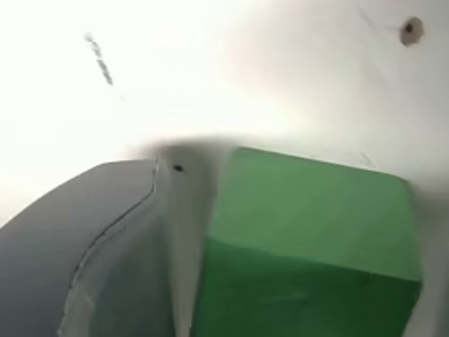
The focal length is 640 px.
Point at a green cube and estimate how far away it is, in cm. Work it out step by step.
Position in the image: (305, 282)
Endpoints: (201, 265), (414, 306)
Span in the image = sqrt((414 - 201)^2 + (306 - 265)^2) = 217 px
Actual span ≈ 4.1 cm
Distance = focal length * actual span / span in the image = 640 * 4.1 / 217 = 12.1 cm
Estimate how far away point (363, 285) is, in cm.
11.7
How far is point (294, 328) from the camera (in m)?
0.124
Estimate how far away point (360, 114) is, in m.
0.137
